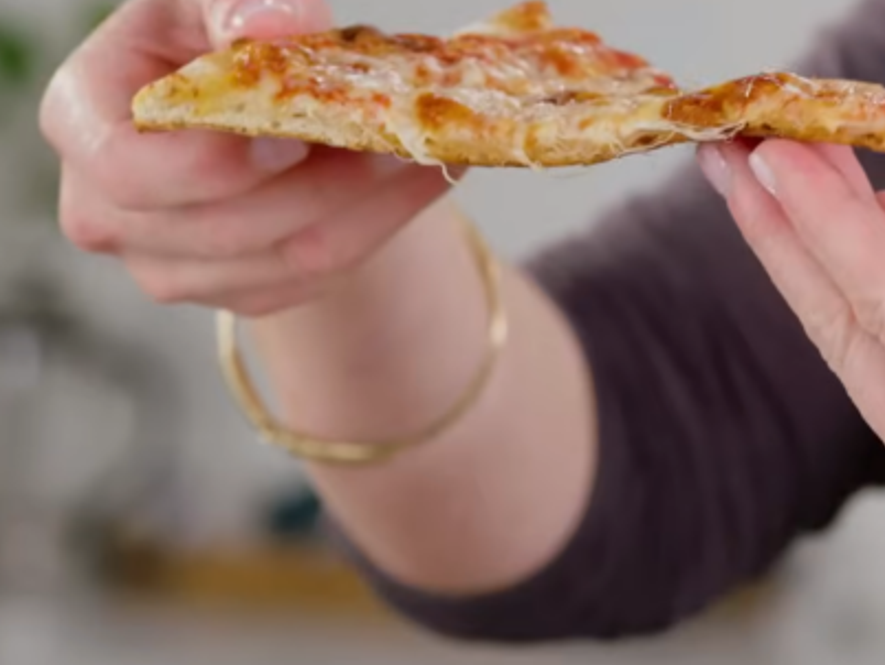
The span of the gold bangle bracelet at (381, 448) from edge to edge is 6.6 cm.
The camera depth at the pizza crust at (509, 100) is 65.9 cm.
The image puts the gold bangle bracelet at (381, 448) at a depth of 72.6 cm.
